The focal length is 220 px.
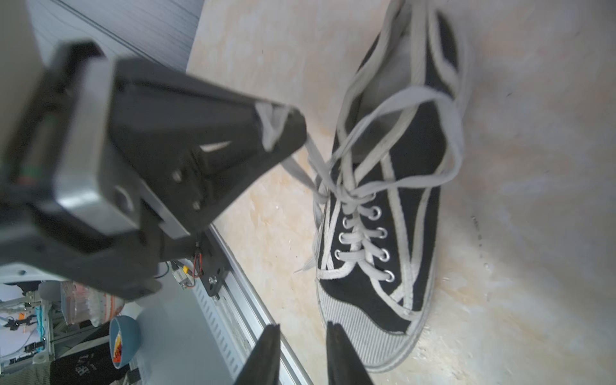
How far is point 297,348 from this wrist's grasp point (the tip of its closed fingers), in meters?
0.19

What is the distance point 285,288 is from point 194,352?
0.854 ft

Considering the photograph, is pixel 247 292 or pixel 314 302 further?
pixel 247 292

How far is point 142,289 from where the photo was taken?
9.0 cm

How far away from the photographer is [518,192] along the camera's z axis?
14.1cm

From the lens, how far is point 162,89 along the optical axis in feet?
0.23

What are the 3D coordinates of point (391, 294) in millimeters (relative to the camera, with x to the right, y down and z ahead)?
(57, 54, 139)

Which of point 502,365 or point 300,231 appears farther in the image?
point 300,231

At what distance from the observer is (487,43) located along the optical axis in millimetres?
150

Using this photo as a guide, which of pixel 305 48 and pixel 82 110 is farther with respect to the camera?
pixel 305 48

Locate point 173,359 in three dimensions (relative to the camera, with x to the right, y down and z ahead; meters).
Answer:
(-0.266, 0.295, 0.437)

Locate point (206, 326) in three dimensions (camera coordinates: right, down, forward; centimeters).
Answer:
(-16.5, 19.1, 36.2)

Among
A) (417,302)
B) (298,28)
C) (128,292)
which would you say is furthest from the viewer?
(298,28)

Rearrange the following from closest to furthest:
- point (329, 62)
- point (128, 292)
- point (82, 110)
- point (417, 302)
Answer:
point (82, 110)
point (128, 292)
point (417, 302)
point (329, 62)

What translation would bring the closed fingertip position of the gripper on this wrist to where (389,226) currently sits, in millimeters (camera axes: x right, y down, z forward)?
(50, -38, 33)

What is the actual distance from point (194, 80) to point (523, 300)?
215 millimetres

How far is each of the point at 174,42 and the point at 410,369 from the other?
0.62 metres

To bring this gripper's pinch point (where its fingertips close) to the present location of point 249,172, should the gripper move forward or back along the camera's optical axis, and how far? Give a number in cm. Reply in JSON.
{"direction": "forward", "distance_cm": 1.7}

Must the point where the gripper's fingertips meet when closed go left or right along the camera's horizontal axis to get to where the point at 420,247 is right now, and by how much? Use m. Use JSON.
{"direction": "right", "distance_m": 0.069}

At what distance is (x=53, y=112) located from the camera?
0.06m

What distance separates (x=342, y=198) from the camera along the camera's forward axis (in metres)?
0.12

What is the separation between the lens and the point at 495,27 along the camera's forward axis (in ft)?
0.49

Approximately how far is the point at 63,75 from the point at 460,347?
0.25 meters

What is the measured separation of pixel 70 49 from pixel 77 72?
0.01 m

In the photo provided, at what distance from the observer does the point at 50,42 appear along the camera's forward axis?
0.36 metres

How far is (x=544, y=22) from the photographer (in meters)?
0.14
